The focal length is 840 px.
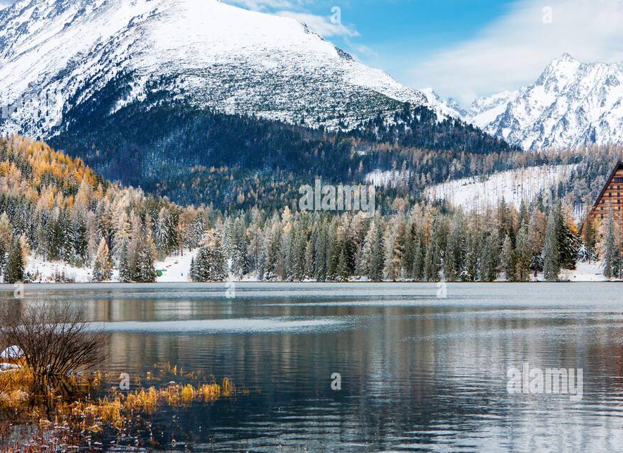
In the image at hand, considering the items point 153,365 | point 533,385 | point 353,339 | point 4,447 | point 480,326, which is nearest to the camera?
point 4,447

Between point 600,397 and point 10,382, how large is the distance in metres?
27.4

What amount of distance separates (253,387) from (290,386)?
6.21 ft

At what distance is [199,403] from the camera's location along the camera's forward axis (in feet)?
121

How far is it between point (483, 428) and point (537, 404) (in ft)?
20.9

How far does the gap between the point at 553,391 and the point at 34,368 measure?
24734mm

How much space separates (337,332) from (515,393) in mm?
34536

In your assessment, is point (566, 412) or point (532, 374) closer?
point (566, 412)

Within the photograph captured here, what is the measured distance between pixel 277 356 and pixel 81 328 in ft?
58.0

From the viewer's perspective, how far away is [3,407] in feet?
116

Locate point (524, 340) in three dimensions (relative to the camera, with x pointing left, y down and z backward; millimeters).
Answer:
(-16680, 8936, -64966)

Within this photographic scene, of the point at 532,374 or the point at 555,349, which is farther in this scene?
the point at 555,349

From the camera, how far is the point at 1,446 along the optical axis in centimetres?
2764

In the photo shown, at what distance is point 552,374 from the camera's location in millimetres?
45784

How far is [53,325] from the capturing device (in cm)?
4096

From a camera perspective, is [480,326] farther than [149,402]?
Yes

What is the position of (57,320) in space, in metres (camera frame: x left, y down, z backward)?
(12.39, 4.58, -41.24)

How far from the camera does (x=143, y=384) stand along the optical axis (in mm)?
42320

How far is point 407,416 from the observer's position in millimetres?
34066

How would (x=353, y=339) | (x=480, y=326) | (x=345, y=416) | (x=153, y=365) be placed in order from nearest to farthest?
(x=345, y=416) → (x=153, y=365) → (x=353, y=339) → (x=480, y=326)

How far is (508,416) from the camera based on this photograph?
33754 millimetres

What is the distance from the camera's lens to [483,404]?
120 ft

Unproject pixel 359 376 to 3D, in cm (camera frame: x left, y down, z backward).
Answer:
(-265, 823, -4576)
